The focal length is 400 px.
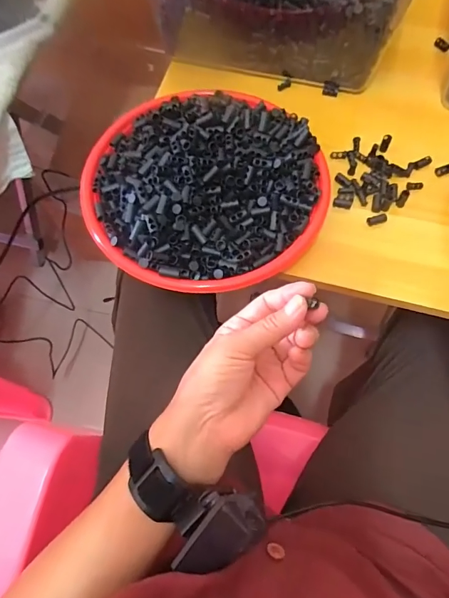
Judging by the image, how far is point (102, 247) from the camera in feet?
1.224

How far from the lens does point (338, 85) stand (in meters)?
0.473

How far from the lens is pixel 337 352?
2.812ft

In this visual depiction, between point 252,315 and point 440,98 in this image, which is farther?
point 440,98

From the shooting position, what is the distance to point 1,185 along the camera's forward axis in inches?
19.18

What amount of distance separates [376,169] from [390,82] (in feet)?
0.458

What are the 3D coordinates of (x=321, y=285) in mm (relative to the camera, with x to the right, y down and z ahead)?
(93, -13, 389)

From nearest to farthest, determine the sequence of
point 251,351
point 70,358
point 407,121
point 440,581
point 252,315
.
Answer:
point 251,351 → point 252,315 → point 440,581 → point 407,121 → point 70,358

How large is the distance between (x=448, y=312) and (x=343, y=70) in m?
0.291

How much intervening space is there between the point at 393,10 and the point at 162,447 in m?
0.474

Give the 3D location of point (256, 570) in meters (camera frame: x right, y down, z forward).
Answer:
(0.022, 0.184, 0.274)

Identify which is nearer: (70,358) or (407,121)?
(407,121)

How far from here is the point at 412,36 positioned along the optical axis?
0.511 metres

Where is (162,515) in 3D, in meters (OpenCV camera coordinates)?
(-0.040, 0.141, 0.262)

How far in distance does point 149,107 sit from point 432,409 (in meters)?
0.448

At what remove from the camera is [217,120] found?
39.5 centimetres

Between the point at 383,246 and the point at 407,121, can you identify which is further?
the point at 407,121

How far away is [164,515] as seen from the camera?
26.2cm

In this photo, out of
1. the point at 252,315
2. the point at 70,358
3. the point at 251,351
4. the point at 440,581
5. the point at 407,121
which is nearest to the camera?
the point at 251,351

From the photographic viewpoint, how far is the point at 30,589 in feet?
0.873

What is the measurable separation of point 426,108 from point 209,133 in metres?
0.266

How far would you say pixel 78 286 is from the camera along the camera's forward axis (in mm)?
963

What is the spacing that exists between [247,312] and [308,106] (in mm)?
299
